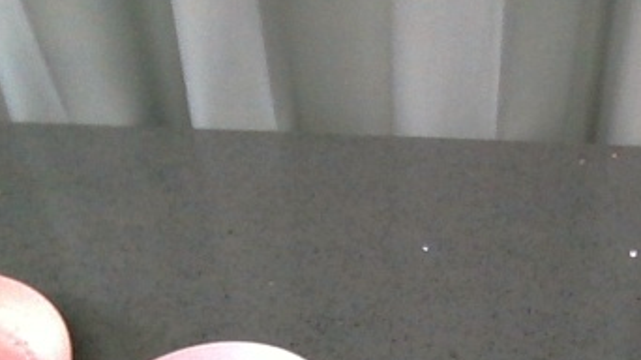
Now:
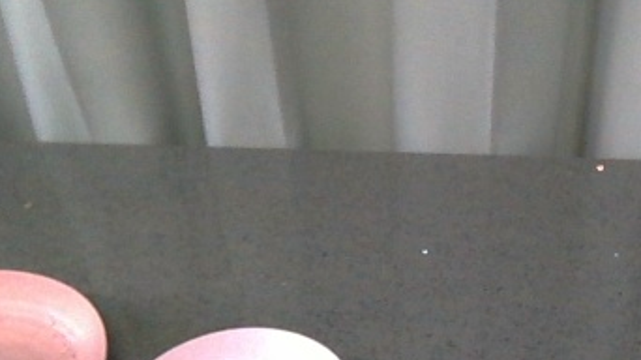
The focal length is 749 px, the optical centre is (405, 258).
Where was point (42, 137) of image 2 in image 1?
[15, 117]
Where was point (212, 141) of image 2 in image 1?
[198, 122]
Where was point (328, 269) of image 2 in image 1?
[320, 267]
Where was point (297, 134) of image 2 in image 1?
[289, 114]
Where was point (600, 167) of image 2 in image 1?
[615, 155]
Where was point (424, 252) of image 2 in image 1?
[424, 248]
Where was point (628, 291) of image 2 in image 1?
out of view
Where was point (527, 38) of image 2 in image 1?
[538, 14]
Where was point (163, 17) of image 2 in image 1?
out of view
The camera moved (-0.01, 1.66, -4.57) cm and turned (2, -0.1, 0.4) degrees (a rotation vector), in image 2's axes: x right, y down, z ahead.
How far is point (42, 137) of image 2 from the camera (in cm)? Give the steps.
Match in image 1: (15, 117)
Lens distortion: small
Without the rotation = (15, 117) rotated by (-2, 0.1, -0.4) degrees = (18, 147)
Shift in x = 18 - 42 = -24 px
Pixels from centre = 18 - 405 = -387 px
Depth = (focal length × move right - pixels from centre × move ahead) / shift = (749 × (-0.01) - (-387) × (-4.57)) / (-24) = (-7.49 - 1768.59) / (-24) = -1776.08 / (-24) = 74.0 cm
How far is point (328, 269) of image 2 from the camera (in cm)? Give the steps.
Match in image 1: (320, 267)
Lens distortion: small
Without the rotation = (320, 267) rotated by (-2, 0.1, -0.4) degrees = (321, 294)
Shift in y = 294 - 269 = 25 px
Pixels from centre = 294 - 258 = 36 px
Depth = (focal length × move down - pixels from centre × move ahead) / shift = (749 × 1.66 - 36 × (-4.57)) / 25 = (1243.34 - (-164.52)) / 25 = 1407.86 / 25 = 56.3 cm
